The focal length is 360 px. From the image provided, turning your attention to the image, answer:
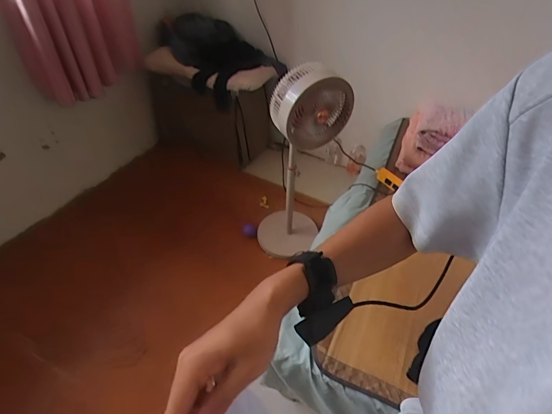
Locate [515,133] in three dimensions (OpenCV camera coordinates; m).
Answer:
(0.204, -0.062, 0.288)

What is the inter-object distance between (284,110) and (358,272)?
0.931 meters

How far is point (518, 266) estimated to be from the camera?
263mm

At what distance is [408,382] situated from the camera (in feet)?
3.198

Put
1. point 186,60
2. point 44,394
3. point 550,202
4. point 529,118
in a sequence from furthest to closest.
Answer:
point 186,60, point 44,394, point 529,118, point 550,202

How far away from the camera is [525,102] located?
0.903ft

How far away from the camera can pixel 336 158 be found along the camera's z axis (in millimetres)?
2432

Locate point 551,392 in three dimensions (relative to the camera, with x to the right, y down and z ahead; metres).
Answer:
(0.168, 0.113, 0.205)

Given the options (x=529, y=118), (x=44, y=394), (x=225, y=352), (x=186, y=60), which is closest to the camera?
(x=529, y=118)

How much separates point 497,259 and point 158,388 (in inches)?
57.91

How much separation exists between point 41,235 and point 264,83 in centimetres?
135.3

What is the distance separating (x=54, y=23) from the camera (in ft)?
4.832

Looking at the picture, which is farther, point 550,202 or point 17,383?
point 17,383

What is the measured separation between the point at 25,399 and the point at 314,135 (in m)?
1.389

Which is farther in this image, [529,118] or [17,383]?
[17,383]

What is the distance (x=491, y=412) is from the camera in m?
0.270

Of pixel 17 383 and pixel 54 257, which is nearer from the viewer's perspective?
pixel 17 383

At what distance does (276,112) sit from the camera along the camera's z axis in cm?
127.1

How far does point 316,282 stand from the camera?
38.6 cm

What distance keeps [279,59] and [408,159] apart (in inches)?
48.44

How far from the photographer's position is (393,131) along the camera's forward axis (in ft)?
6.433

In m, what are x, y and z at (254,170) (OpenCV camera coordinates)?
(-0.129, -0.234, 2.365)

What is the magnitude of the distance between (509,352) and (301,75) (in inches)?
45.03
